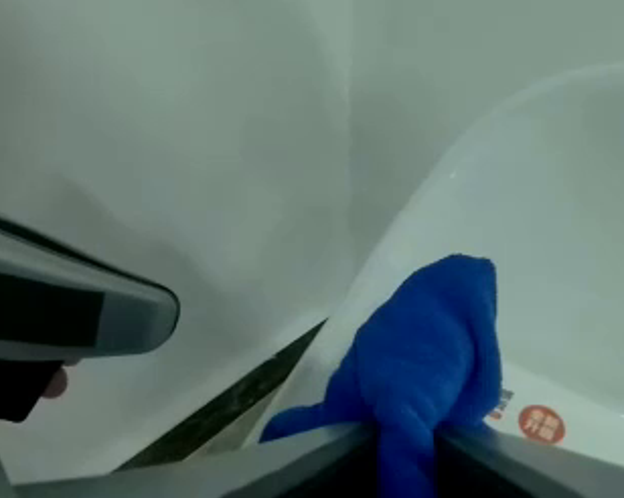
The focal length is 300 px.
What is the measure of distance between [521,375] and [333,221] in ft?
1.878

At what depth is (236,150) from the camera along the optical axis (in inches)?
19.44

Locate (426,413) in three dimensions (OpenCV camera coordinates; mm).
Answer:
(36, 55, 88)

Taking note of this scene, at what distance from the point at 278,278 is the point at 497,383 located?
1.835ft

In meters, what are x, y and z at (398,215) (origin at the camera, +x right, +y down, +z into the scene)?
(0.166, -0.068, 0.583)

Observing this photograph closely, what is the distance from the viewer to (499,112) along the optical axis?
0.371 m

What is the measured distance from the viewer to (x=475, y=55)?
37.2 centimetres

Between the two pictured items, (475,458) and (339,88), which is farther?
(339,88)

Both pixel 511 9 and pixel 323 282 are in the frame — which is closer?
pixel 511 9

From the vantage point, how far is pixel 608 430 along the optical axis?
82 mm

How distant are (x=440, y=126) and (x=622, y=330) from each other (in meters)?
0.434

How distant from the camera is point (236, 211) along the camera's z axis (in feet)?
1.744

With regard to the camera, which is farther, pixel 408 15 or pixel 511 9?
pixel 408 15

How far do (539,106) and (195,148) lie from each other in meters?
0.491

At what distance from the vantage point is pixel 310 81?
1.728ft

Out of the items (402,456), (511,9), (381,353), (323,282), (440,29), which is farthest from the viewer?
(323,282)

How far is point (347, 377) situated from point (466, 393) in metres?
0.046

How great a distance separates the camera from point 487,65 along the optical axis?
0.363 m

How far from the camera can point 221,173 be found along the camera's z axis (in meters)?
0.493

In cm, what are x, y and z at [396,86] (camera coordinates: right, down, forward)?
(13.4, -29.2, 49.8)

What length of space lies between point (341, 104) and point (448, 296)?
1.853ft

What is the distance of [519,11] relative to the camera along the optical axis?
0.976 feet

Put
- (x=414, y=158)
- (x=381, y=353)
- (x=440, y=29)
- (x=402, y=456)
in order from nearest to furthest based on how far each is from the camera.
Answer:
1. (x=402, y=456)
2. (x=381, y=353)
3. (x=440, y=29)
4. (x=414, y=158)
